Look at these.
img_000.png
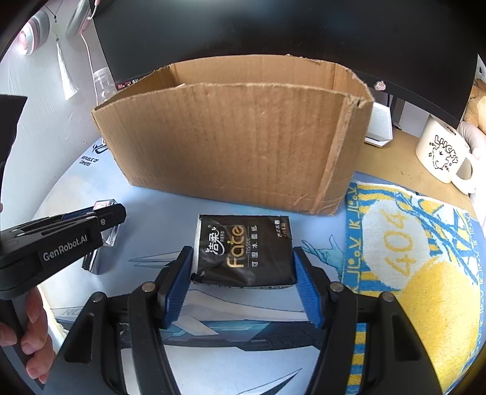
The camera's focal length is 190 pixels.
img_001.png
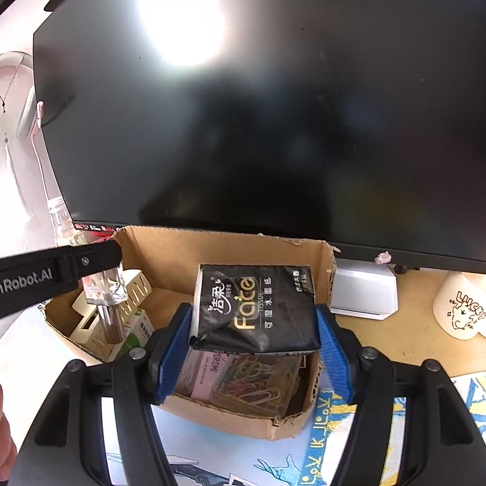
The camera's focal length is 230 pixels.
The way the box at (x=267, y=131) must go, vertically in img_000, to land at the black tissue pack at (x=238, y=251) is down.
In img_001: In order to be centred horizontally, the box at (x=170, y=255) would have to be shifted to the right.
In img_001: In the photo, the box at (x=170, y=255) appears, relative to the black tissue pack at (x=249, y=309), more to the left.
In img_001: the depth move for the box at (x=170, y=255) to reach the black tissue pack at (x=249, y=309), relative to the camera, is closer
